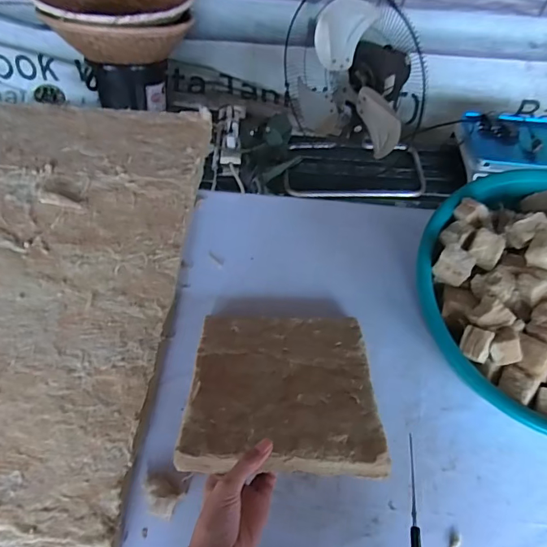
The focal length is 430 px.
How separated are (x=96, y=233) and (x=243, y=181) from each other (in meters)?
0.691

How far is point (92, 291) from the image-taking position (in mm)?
601

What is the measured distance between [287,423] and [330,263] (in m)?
0.288

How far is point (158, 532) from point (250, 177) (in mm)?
988

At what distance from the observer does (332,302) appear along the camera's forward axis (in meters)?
0.627

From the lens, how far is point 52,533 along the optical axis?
0.452 metres

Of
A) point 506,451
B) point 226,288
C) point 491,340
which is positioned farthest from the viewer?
point 226,288

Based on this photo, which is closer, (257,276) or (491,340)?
(491,340)

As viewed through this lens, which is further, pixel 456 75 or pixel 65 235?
pixel 456 75

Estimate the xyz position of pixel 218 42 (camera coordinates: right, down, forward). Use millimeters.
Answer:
(-172, -730, 1460)

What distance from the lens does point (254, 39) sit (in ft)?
4.790

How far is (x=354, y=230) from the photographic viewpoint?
2.292ft

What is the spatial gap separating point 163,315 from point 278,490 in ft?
0.886

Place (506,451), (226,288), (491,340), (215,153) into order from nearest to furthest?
(491,340) < (506,451) < (226,288) < (215,153)

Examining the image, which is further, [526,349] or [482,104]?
[482,104]

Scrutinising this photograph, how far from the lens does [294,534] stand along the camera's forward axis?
0.479 meters

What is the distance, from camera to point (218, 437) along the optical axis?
43.1 cm

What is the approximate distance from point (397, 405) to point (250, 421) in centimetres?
22.0

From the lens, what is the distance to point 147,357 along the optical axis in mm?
555

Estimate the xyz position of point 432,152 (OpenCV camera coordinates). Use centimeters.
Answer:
(49.4, -37.1, 137.1)

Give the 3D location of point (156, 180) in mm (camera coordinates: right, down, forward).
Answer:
(-185, -144, 708)

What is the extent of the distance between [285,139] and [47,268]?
93.9 cm

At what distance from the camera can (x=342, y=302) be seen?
0.625 m
